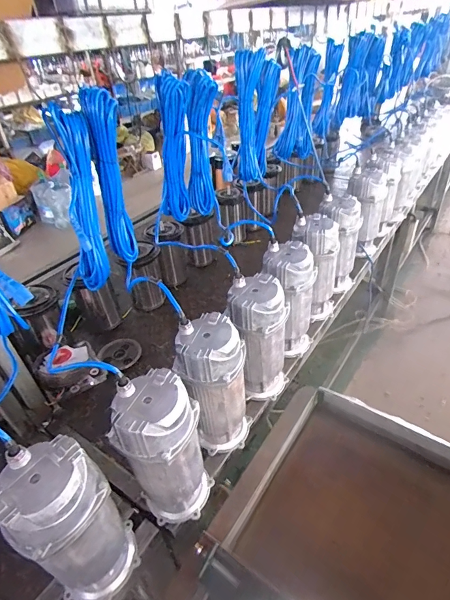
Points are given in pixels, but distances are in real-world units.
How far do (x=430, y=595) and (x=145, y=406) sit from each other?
2.299 feet

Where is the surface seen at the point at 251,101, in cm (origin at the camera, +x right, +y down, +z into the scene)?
(8.1, -61.1, 113.3)

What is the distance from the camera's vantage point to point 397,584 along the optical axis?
0.767 meters

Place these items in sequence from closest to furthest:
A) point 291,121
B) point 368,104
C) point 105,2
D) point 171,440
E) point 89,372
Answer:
point 171,440
point 105,2
point 89,372
point 291,121
point 368,104

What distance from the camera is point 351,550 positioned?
0.821 metres

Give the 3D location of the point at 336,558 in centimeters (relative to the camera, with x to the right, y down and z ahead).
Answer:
(24.7, 57.5, 81.9)

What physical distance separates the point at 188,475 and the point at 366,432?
49.0 centimetres

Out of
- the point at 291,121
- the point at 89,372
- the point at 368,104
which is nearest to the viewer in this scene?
the point at 89,372

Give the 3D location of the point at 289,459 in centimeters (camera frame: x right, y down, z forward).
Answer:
(16.0, 39.2, 90.7)

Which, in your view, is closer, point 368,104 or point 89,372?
point 89,372

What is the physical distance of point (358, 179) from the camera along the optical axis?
50.44 inches

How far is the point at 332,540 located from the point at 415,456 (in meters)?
0.270

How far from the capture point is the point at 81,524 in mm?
495

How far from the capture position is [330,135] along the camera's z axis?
2042 millimetres

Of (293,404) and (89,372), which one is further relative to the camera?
(89,372)

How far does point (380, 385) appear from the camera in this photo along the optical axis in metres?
1.988

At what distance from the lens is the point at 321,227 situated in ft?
3.262

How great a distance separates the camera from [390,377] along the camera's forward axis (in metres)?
2.012

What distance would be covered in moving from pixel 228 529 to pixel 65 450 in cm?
37.4

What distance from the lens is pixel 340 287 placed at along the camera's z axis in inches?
48.81

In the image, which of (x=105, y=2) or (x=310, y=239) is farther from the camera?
(x=310, y=239)

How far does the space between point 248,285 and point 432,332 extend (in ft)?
5.935

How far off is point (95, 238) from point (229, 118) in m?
1.175
